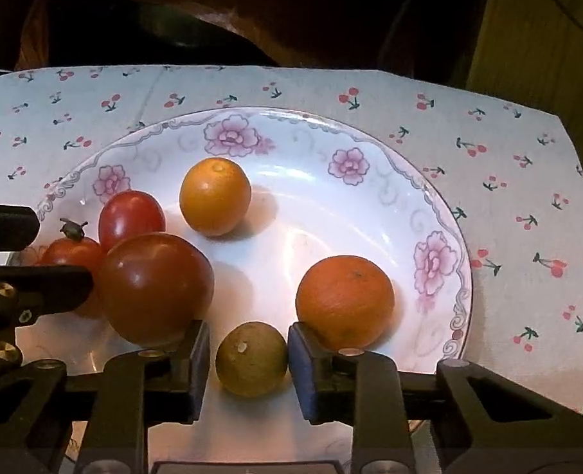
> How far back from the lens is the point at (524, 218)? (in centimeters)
22.4 cm
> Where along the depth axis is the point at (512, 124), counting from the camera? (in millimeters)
270 mm
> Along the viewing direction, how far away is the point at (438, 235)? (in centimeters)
18.1 cm
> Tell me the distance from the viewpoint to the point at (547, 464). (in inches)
2.2 in
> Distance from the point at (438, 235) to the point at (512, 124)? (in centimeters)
13.9 cm
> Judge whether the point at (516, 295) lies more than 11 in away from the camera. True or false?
false
